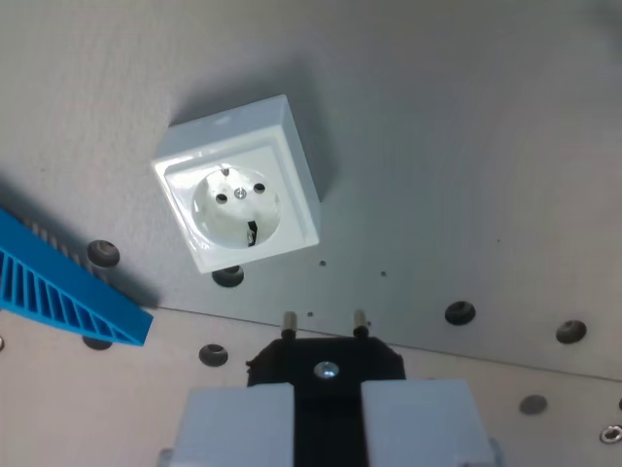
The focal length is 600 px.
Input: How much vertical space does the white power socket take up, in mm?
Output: 52 mm.
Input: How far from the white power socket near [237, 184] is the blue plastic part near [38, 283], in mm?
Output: 120 mm.
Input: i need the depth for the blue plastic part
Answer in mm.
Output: 308 mm.
